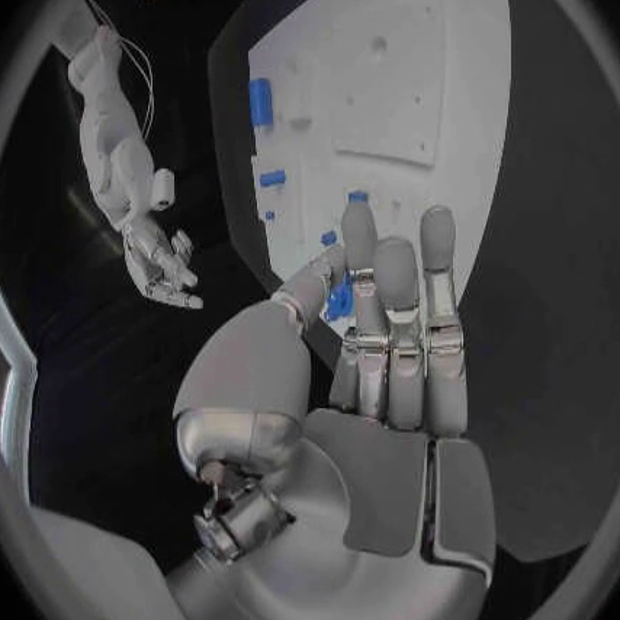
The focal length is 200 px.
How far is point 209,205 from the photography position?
3.531ft

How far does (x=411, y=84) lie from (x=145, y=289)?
46.6 cm

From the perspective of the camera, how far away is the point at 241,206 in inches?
20.52

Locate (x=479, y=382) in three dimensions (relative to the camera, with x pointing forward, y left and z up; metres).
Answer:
(0.155, -0.174, -0.063)

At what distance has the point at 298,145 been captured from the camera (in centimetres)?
23.9

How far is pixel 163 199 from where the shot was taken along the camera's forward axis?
0.28m

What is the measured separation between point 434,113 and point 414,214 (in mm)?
72

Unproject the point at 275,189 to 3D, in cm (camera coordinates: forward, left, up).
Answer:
(32.7, 6.3, 17.0)

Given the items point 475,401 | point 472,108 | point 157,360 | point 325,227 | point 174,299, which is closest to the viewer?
point 472,108

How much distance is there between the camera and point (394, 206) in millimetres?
168

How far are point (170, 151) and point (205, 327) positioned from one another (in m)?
0.77

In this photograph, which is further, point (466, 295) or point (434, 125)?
point (466, 295)

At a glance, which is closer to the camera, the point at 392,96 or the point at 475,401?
the point at 392,96

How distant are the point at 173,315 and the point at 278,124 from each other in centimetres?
93.4

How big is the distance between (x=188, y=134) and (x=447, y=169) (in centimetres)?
116.3

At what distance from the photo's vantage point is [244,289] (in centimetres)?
101.1

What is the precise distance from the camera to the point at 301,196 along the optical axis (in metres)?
0.28

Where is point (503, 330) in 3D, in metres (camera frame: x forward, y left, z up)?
(0.122, -0.166, -0.017)

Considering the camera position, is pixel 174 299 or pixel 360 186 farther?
pixel 174 299

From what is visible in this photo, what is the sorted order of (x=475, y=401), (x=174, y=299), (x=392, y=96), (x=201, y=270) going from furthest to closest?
(x=201, y=270), (x=174, y=299), (x=475, y=401), (x=392, y=96)

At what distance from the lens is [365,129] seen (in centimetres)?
15.4

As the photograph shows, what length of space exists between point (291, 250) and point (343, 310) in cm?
15.0

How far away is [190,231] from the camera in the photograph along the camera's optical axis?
1.14 metres
